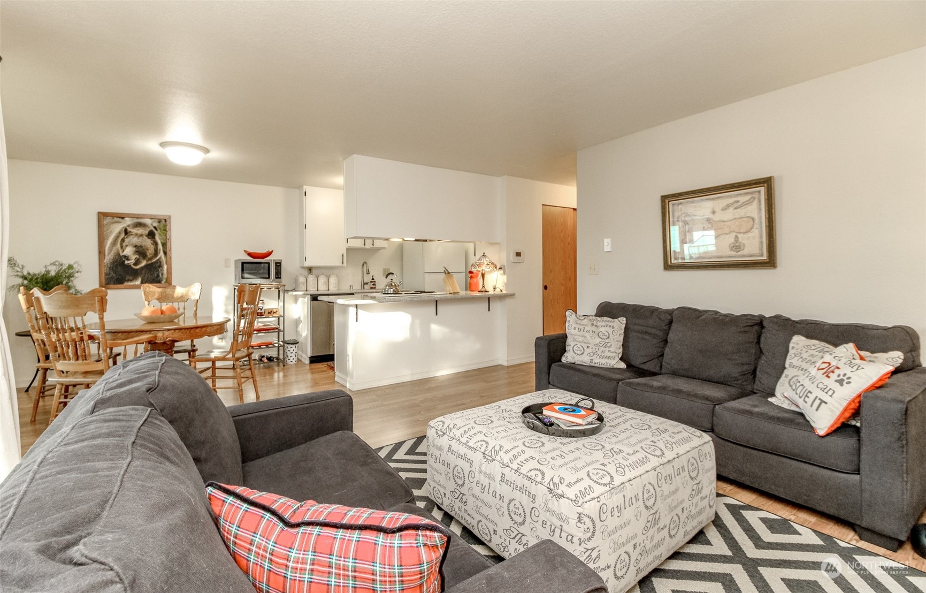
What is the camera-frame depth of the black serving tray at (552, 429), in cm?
187.5
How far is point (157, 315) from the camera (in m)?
3.541
